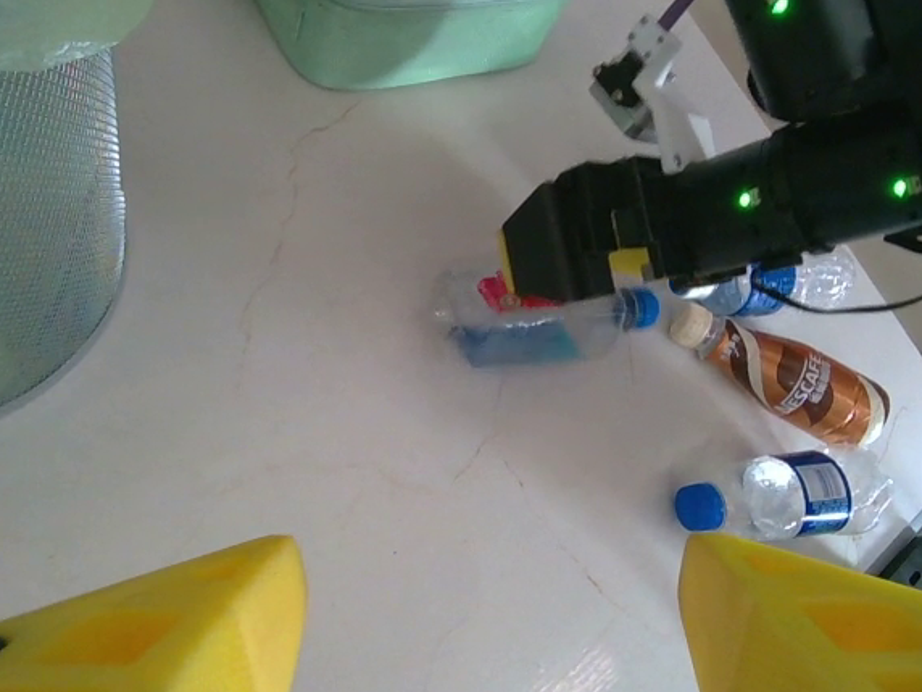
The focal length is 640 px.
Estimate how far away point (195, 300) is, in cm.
36.6
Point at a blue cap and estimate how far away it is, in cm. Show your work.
Pixel: (700, 508)
Edge pixels: (676, 512), (724, 503)
Apparent span = sqrt((724 - 676)**2 + (512 - 503)**2) = 49 px
Physical span ~ 3.2 cm
Distance from the camera = focal length * physical span / apparent span = 640 * 3.2 / 49 = 41.8 cm
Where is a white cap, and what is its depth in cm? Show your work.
Pixel: (693, 325)
Edge pixels: (681, 345), (701, 306)
Apparent span = sqrt((701 - 681)**2 + (345 - 306)**2) = 44 px
Physical span ~ 3.2 cm
Distance from the camera = focal length * physical span / apparent span = 640 * 3.2 / 44 = 46.5 cm
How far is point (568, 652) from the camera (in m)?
0.37
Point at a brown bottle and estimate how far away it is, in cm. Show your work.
Pixel: (797, 381)
Edge pixels: (679, 318), (881, 429)
Apparent span = sqrt((881 - 679)**2 + (429 - 318)**2) = 230 px
Physical span ~ 16.6 cm
Distance from the camera = focal length * physical span / apparent span = 640 * 16.6 / 230 = 46.2 cm
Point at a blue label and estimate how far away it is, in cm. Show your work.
Pixel: (822, 478)
Edge pixels: (808, 453), (830, 532)
Apparent span = sqrt((830 - 808)**2 + (532 - 453)**2) = 82 px
Physical span ~ 5.3 cm
Distance from the camera = focal length * physical span / apparent span = 640 * 5.3 / 82 = 41.4 cm
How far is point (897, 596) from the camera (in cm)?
7.0
